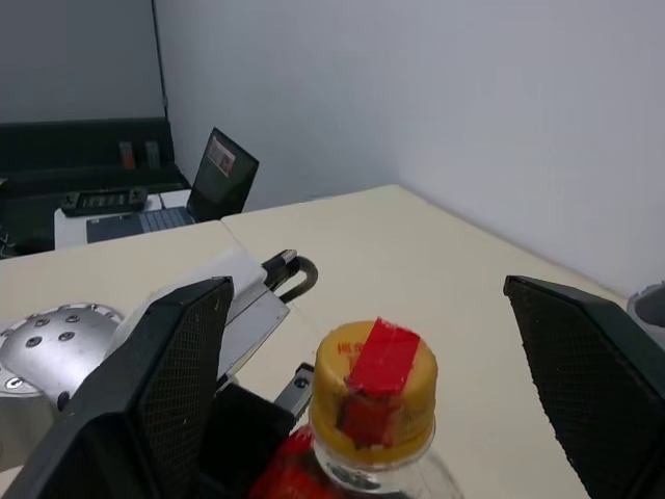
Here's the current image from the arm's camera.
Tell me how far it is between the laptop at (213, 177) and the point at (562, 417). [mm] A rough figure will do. 931
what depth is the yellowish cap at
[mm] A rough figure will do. 87
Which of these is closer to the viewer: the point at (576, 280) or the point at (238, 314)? point at (238, 314)
